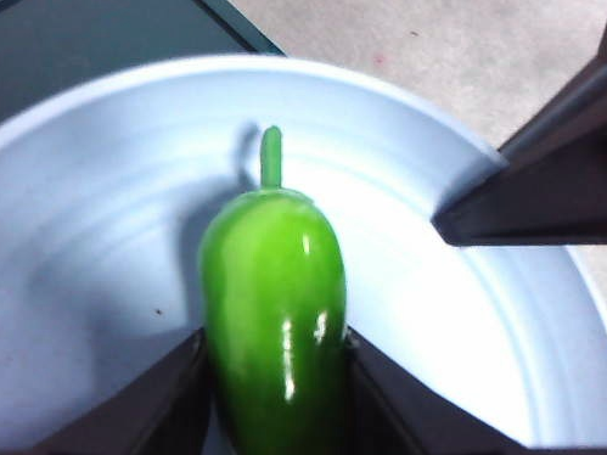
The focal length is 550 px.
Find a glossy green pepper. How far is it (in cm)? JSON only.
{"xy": [270, 259], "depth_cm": 10.9}
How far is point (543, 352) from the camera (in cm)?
16.0
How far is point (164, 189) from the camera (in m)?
0.147
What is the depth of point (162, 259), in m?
0.148
